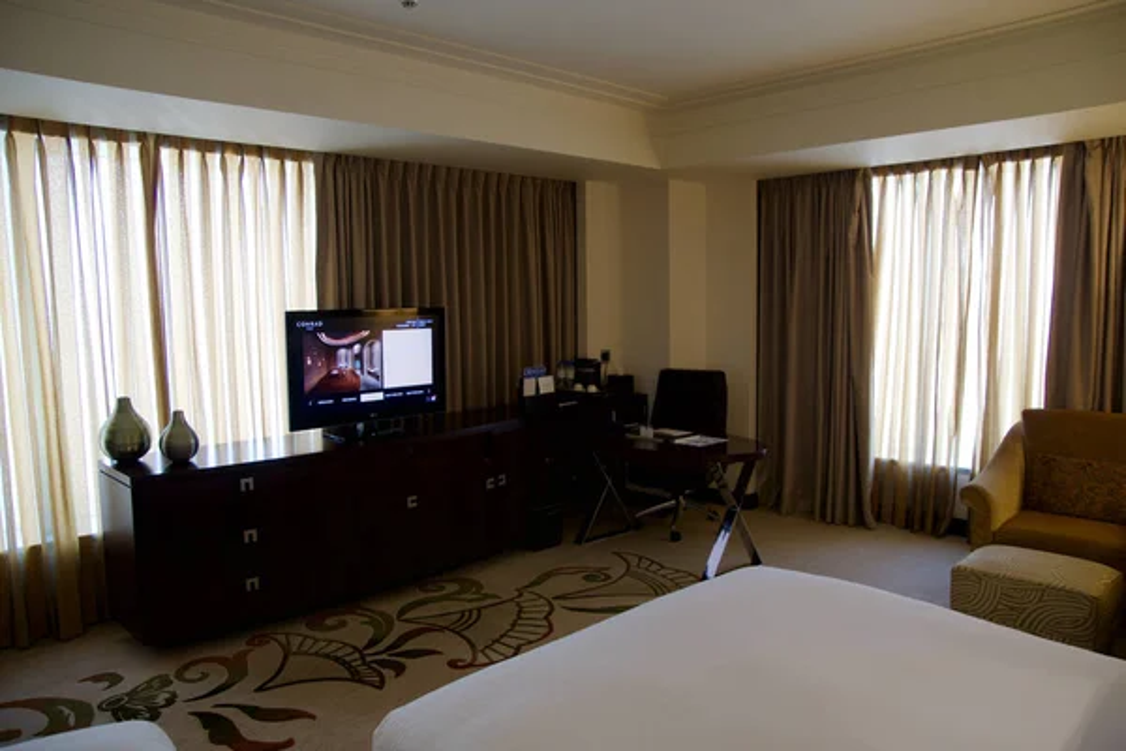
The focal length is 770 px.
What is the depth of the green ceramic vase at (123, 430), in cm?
343.0
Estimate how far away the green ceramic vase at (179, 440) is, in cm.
343.9
